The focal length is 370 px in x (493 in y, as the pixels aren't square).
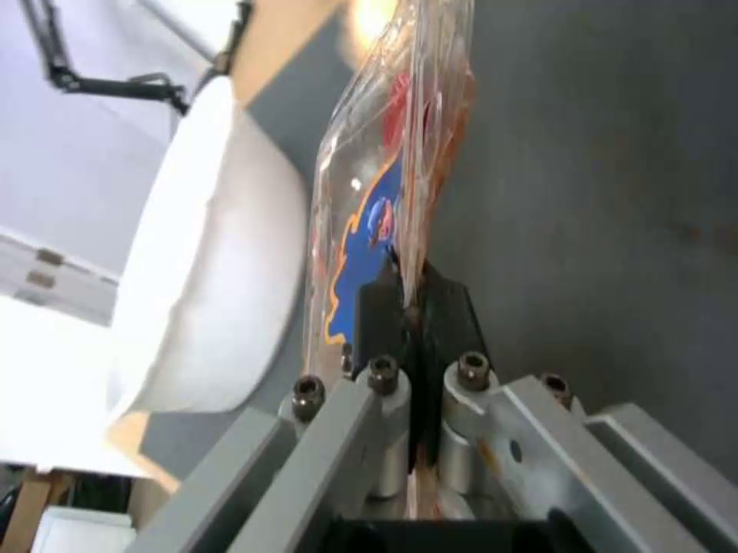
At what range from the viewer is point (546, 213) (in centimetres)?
17.2

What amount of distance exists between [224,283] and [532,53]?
0.689ft

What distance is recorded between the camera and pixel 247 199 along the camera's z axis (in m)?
0.261

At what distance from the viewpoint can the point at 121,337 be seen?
350mm

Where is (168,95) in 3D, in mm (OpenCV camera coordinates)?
(-409, -273, 755)

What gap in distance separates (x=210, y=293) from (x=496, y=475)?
20.5cm

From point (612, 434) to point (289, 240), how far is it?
24.9cm

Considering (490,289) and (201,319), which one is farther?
(201,319)

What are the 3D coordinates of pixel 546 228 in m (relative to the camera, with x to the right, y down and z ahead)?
(0.081, -0.016, 0.170)

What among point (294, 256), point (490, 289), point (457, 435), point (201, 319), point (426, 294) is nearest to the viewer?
point (457, 435)

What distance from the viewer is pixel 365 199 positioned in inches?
6.00

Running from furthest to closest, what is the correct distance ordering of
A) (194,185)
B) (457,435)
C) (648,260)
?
(194,185) → (648,260) → (457,435)

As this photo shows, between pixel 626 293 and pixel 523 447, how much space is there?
99mm

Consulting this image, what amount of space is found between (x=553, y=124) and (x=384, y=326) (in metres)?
0.131

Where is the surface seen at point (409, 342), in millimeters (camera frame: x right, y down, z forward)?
(11, 14, 104)

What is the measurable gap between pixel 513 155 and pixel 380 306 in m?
0.120

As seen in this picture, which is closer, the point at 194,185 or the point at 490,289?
the point at 490,289

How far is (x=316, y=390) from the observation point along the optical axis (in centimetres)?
9.3

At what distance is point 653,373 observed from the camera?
128 millimetres

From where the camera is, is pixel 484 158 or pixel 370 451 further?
pixel 484 158

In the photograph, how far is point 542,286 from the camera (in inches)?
6.49

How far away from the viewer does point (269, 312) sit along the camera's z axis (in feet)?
0.908

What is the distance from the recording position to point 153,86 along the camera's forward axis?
2.414 ft
